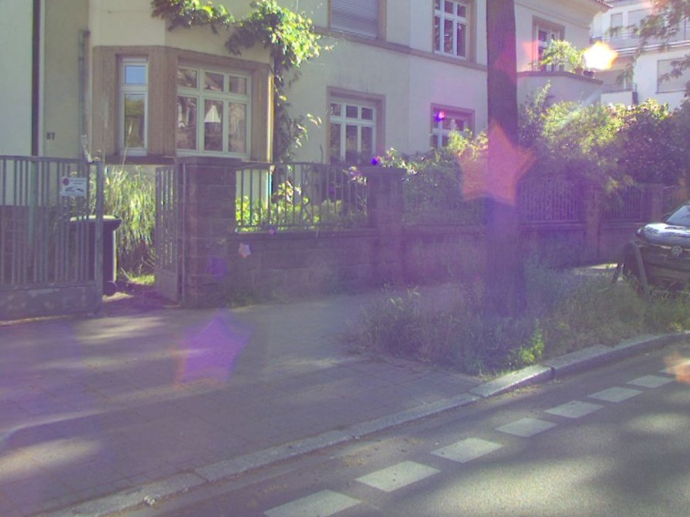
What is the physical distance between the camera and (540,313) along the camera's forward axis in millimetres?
8015

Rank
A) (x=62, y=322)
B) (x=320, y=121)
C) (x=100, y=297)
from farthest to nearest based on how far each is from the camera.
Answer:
(x=320, y=121) > (x=100, y=297) > (x=62, y=322)

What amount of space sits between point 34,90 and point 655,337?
10.3m

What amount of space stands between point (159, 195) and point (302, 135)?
743 cm

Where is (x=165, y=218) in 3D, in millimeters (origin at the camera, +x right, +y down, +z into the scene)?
(-2352, -501, 9809)

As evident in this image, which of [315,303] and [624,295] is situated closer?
[315,303]

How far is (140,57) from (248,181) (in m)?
3.02

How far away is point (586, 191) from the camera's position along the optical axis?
16.3 meters

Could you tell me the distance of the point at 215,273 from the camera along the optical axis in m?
9.34

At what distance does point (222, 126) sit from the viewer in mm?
17728

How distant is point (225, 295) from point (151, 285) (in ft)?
5.29

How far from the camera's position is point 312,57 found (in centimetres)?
1717

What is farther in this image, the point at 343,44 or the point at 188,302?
the point at 343,44

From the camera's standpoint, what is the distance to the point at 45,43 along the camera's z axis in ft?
41.3

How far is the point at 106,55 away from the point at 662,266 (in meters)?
9.37

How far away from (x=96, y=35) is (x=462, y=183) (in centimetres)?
692

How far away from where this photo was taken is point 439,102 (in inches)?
816

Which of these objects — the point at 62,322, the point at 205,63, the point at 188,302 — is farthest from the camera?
the point at 205,63

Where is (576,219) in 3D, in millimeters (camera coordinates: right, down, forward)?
(4800, -807, 16149)

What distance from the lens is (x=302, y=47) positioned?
1545 cm

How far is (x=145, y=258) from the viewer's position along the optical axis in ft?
38.5

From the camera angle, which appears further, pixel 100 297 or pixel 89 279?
pixel 100 297

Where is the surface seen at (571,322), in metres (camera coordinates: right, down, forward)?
(2.34, 0.63, 8.13)
